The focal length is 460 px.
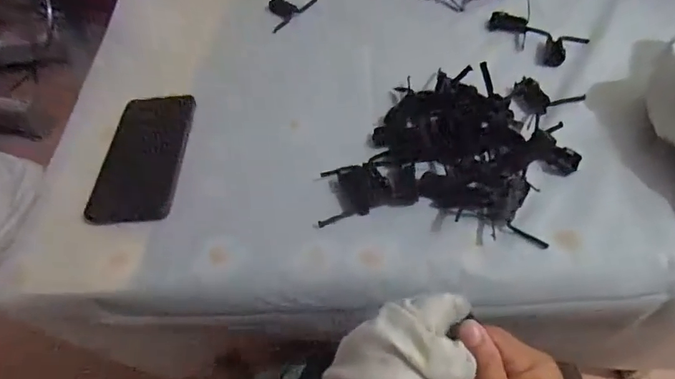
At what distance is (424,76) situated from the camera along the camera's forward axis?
20.54 inches

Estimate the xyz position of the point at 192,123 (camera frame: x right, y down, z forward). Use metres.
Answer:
(-0.158, -0.073, 0.510)

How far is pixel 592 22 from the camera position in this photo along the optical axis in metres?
0.58

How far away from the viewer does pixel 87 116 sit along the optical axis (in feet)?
1.68

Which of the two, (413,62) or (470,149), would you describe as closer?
(470,149)

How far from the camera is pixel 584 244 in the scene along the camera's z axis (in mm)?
381

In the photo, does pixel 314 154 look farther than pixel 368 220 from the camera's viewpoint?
Yes

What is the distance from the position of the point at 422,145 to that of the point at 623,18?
0.35m

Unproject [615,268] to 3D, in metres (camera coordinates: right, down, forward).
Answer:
(0.223, 0.063, 0.364)

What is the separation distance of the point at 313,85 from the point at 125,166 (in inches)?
8.69

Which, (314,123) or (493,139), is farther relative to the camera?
(314,123)

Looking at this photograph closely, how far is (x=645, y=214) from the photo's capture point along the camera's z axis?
38.7 centimetres

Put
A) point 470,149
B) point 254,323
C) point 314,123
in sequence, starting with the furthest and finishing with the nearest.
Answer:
point 314,123, point 470,149, point 254,323

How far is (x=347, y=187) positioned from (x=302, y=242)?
0.07 metres

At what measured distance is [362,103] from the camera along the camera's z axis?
20.17 inches

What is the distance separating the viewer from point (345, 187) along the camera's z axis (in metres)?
0.43

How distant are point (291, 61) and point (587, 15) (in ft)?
1.26

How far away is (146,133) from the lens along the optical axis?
498 mm

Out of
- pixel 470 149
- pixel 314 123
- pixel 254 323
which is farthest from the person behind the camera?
pixel 314 123

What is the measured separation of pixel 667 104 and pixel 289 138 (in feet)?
1.21

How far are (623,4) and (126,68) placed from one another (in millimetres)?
636

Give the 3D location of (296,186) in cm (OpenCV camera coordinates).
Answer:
(-4.0, -0.3, 44.2)

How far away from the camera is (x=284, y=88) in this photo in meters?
0.54
